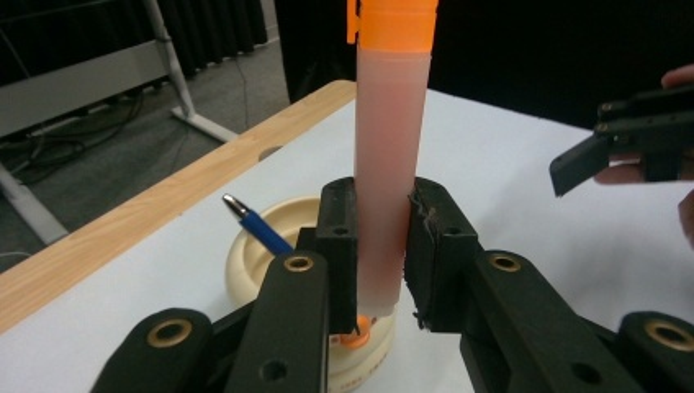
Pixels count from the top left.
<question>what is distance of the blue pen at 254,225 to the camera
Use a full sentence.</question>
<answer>From the lens, the blue pen at 254,225 is about 202 millimeters away.</answer>
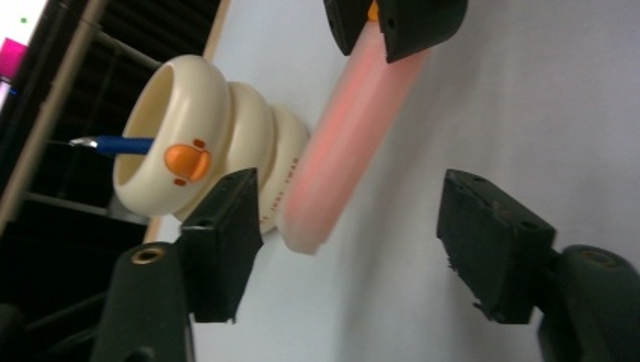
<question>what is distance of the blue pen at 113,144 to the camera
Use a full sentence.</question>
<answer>From the lens, the blue pen at 113,144 is about 206 millimeters away.</answer>
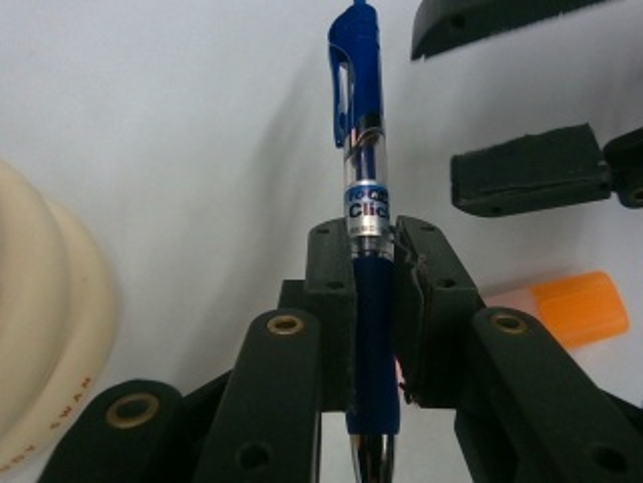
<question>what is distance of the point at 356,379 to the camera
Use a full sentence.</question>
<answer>From the lens, the point at 356,379 is about 84 millimeters away.</answer>
